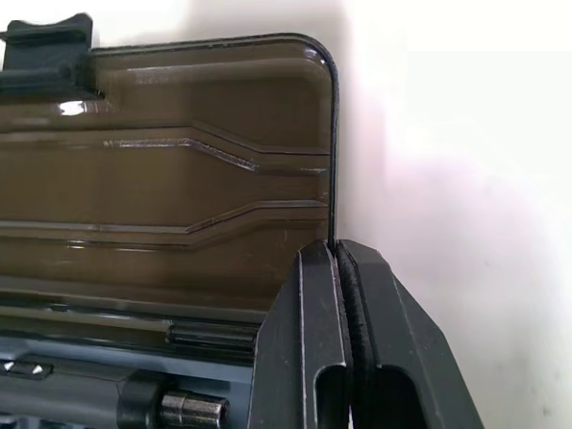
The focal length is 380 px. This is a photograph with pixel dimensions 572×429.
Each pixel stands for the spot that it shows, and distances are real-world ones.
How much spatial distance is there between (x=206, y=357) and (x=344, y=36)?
99mm

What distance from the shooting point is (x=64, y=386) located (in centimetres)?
10.5

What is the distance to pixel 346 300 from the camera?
0.234 ft

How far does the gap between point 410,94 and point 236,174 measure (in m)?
0.05

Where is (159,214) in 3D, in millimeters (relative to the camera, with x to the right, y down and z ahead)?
(-38, 0, 113)

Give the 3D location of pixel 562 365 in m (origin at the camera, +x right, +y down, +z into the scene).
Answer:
(0.071, 0.039, 0.098)

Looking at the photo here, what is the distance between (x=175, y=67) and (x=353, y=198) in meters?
0.06

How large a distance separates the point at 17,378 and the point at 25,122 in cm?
7.8

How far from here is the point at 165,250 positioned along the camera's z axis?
0.370 feet

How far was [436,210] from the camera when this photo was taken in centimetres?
10.6

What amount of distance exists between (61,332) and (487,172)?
132 millimetres

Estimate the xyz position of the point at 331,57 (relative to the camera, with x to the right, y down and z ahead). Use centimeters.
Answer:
(1.2, -4.3, 10.5)

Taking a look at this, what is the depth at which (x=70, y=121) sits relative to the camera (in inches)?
4.59

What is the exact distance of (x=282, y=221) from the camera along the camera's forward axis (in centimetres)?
10.3

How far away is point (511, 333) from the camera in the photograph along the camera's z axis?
0.329 feet

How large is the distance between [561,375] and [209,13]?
0.14 meters

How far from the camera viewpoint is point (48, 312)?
117 mm

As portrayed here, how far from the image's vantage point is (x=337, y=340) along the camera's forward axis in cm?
6.1
